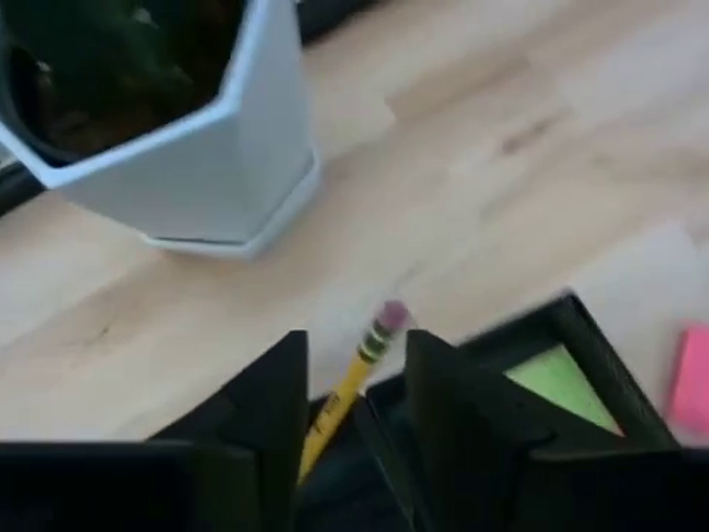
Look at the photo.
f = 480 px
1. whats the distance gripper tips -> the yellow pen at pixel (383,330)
31 millimeters
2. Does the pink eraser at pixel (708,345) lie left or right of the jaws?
right
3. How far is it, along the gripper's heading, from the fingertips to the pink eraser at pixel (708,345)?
108 millimeters
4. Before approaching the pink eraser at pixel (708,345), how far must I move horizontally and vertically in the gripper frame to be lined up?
right 180 millimeters; down 57 millimeters
